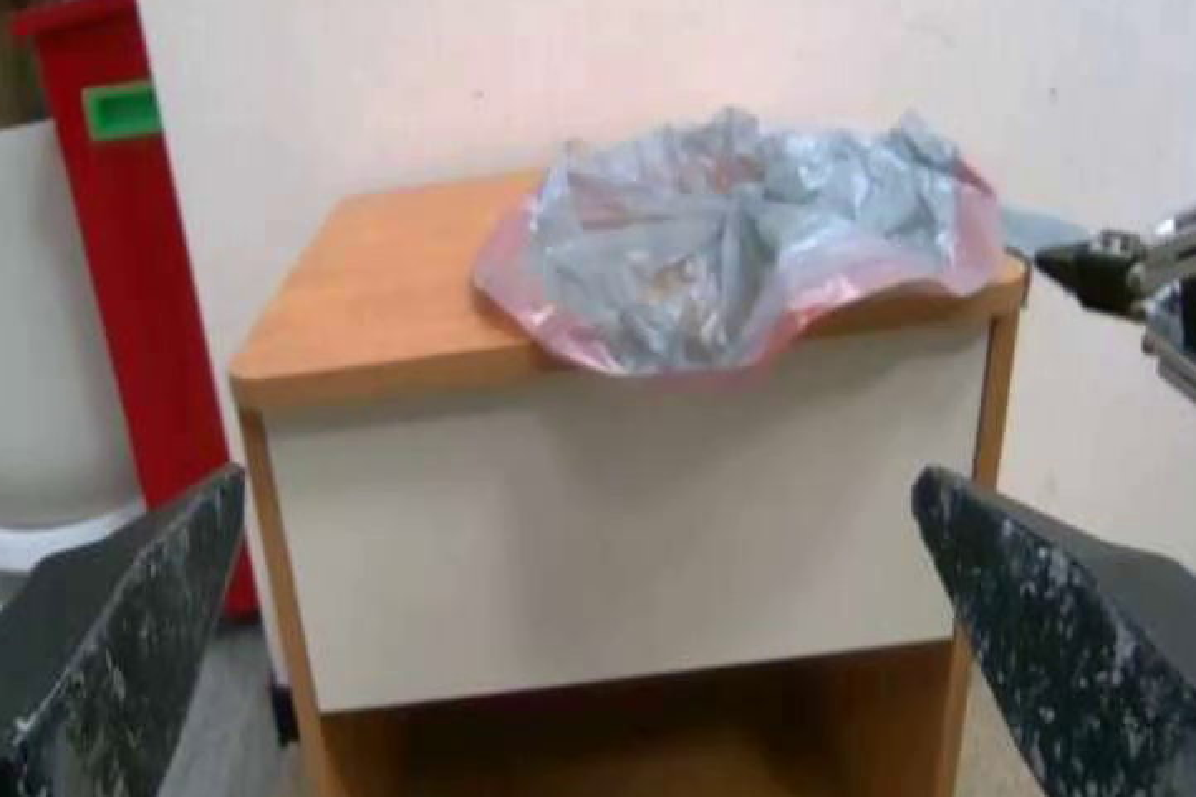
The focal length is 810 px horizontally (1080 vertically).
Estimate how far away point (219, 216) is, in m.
0.713
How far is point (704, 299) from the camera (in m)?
0.372
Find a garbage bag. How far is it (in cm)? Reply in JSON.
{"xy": [678, 251], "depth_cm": 40.8}
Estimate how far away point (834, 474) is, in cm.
41.3
